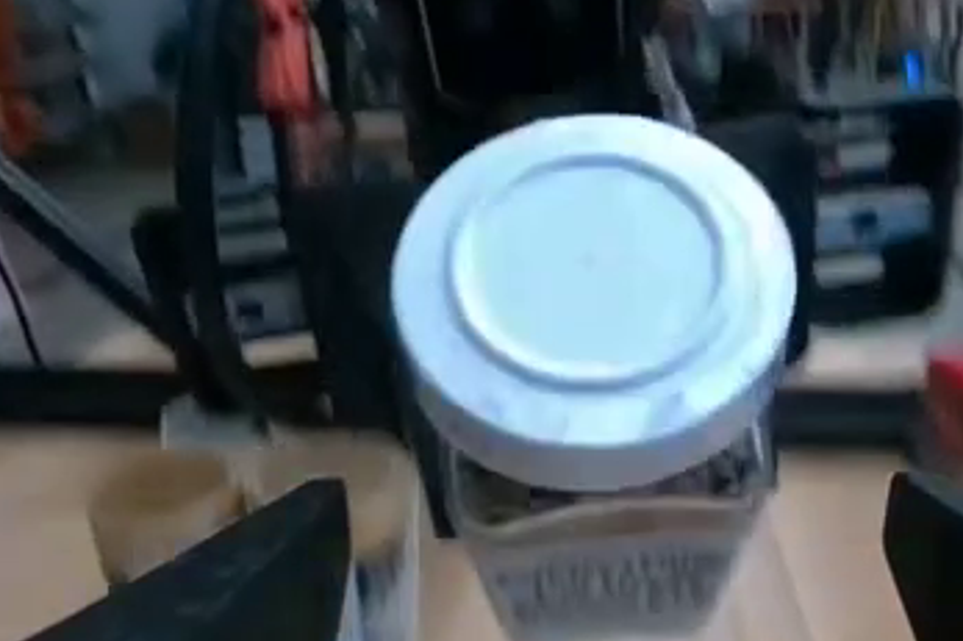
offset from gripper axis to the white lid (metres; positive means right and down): -0.003, -0.030
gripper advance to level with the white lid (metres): 0.009
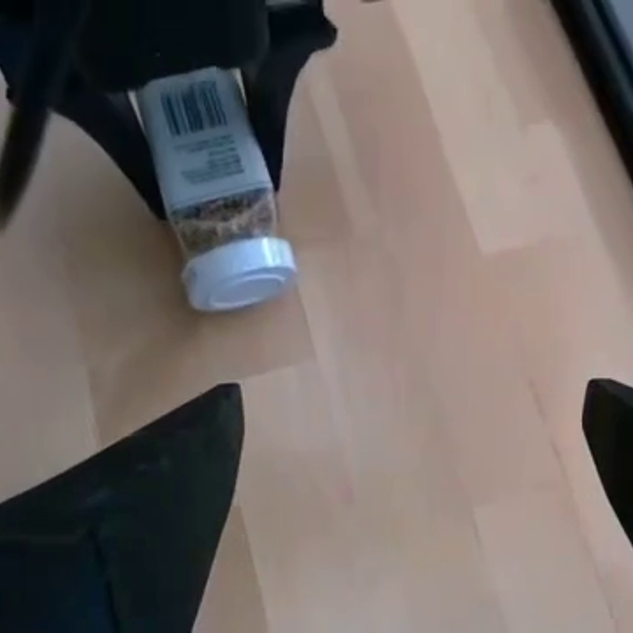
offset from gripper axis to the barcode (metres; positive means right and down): -0.078, -0.055
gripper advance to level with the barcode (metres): 0.150
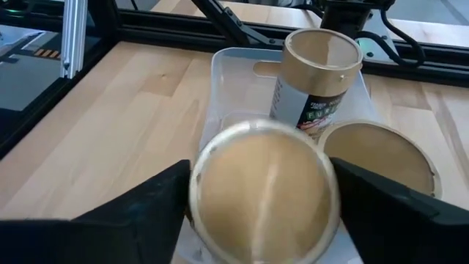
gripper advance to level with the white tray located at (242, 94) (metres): 0.221
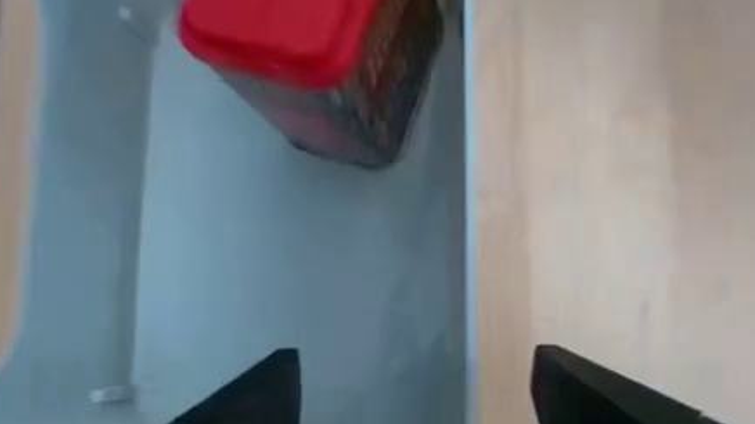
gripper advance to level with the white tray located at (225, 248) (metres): 0.114
